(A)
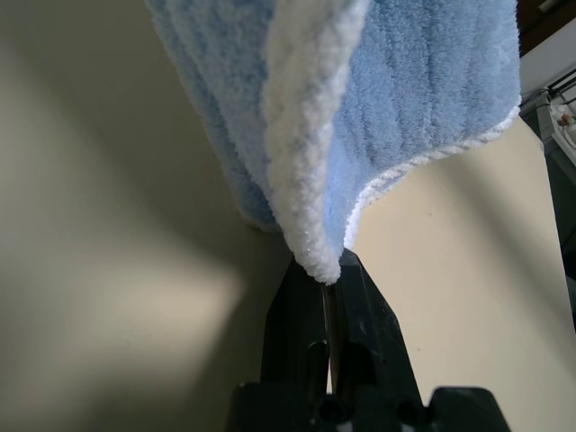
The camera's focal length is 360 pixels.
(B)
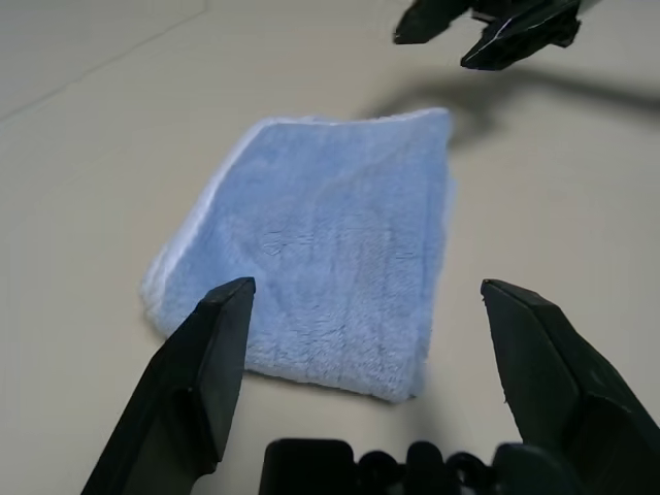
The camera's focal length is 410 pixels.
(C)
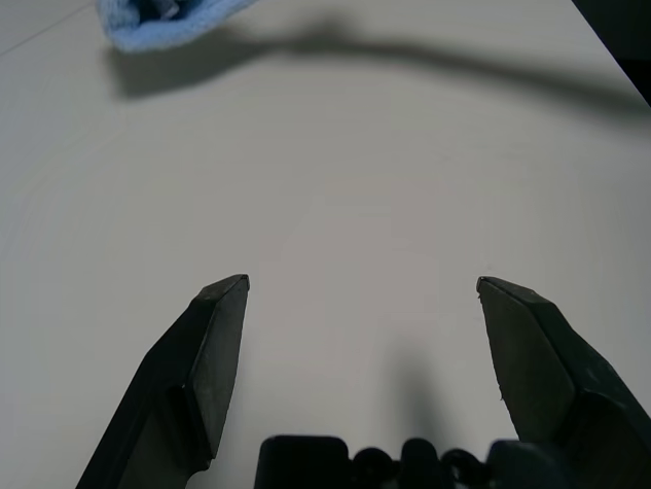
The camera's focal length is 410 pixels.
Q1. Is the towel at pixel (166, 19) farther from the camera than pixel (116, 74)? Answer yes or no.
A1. no

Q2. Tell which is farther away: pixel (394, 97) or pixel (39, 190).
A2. pixel (394, 97)

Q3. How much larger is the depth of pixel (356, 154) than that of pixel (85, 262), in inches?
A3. about 2.7 inches

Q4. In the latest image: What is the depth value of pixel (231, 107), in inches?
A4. about 13.1 inches

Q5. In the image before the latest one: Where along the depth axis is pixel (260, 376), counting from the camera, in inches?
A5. about 7.0 inches

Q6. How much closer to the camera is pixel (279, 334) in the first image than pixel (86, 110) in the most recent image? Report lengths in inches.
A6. 9.9 inches

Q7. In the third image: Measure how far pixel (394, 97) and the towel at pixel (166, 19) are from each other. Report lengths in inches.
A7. about 7.6 inches

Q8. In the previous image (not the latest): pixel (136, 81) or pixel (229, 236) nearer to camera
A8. pixel (229, 236)

